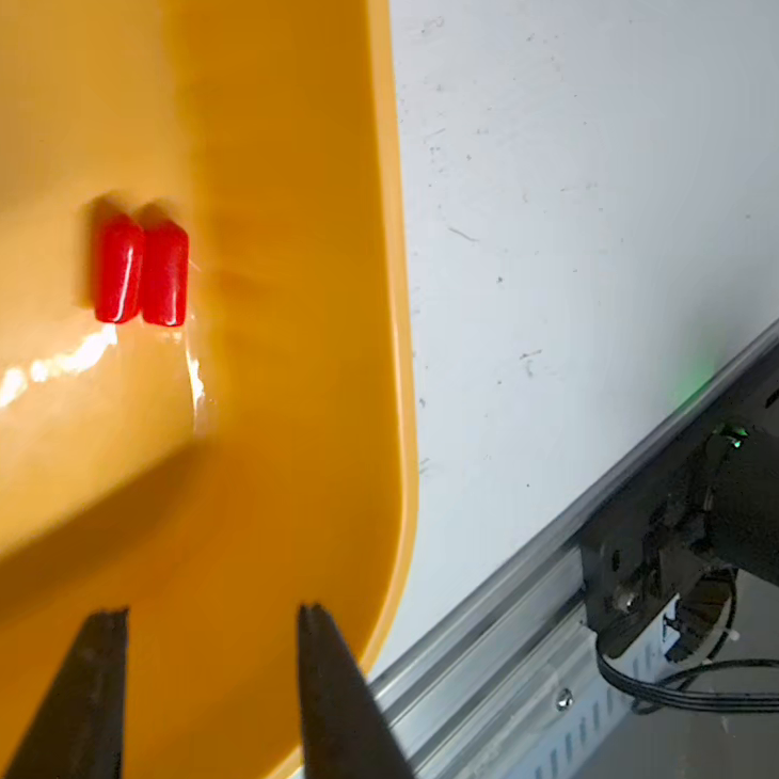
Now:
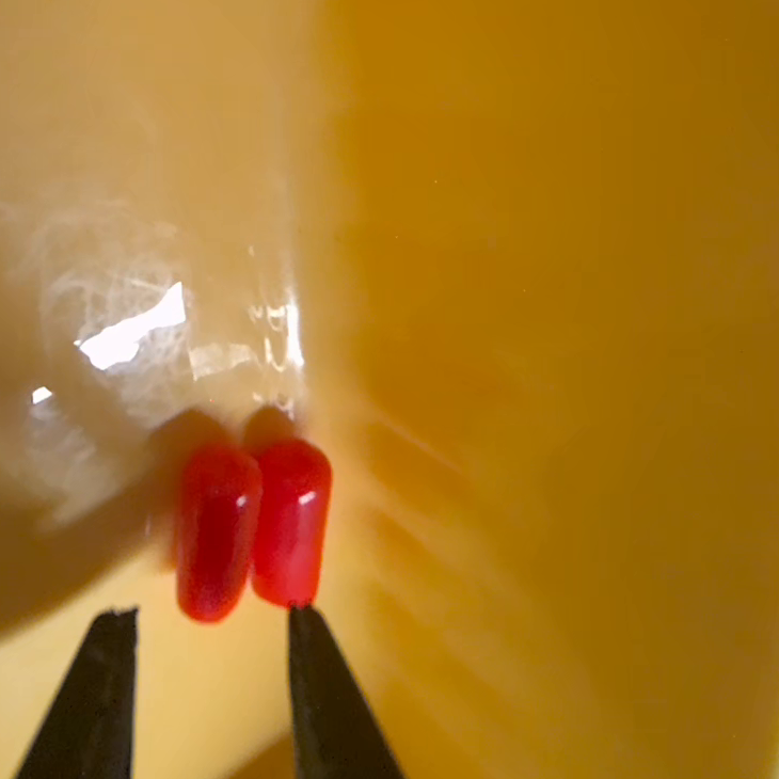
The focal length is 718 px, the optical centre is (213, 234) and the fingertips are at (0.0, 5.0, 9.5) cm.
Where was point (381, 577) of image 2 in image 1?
[228, 315]
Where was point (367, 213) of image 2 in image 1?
[197, 75]
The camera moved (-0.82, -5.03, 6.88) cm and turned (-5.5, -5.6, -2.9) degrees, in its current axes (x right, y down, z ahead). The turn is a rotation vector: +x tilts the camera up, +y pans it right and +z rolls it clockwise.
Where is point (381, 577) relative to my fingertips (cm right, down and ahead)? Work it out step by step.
Match in image 1: (228, 315)
Lens distortion: small
Without the rotation = (228, 315) rotated by (5.5, 5.6, 2.9) degrees = (296, 248)
Disparity in y = 248 − 577 = -329 px
Pixels from centre = 248 − 234 = 14 px
Depth = (focal length × move down − pixels from centre × move ahead) / disparity = (718 × (-5.03) − 14 × 6.88) / (-329) = (-3611.54 − 96.32) / (-329) = -3707.86 / (-329) = 11.3 cm
Right of the camera ≈ 2.6 cm
Down from the camera ≈ 5.1 cm
Offset = (right, down, depth) − fingertips = (2.6, 5.1, 11.3) − (0.0, 5.0, 9.5) = (2.6, 0.1, 1.8) cm
Between the fingers? no
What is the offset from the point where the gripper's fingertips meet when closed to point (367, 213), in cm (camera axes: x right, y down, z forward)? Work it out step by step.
Match in image 1: (197, 75)
Lens distortion: small
Without the rotation = (197, 75) rotated by (5.5, 5.6, 2.9) degrees = (278, 1)
Disparity in y = 1 − 213 = -212 px
Pixels from centre = 1 − 234 = -233 px
Depth = (focal length × move down − pixels from centre × move ahead) / disparity = (718 × (-5.03) − (-233) × 6.88) / (-212) = (-3611.54 − (-1603.04)) / (-212) = -2008.5 / (-212) = 9.5 cm
Right of the camera = (x − centre x) × depth / focal length = (367 − 213) × 9.5 / 718 = 2.0 cm
Down from the camera = (y − centre y) × depth / focal length = (213 − 234) × 9.5 / 718 = -0.3 cm
Offset = (right, down, depth) − fingertips = (2.0, -0.3, 9.5) − (0.0, 5.0, 9.5) = (2.0, -5.3, 0.0) cm
Between the fingers? no
